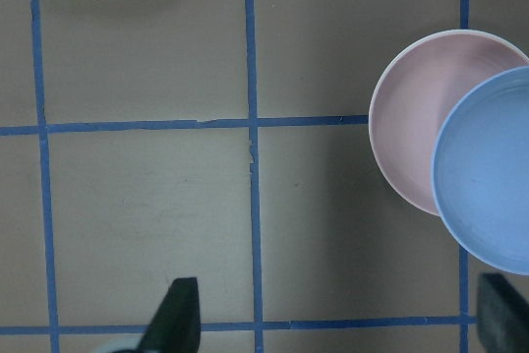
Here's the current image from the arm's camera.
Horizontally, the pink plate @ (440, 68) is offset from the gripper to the right.
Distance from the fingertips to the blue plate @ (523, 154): 37.5 centimetres.
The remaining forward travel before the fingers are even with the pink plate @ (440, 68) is 36.3 centimetres.
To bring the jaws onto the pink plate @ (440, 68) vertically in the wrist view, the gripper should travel 8.0 centimetres up.
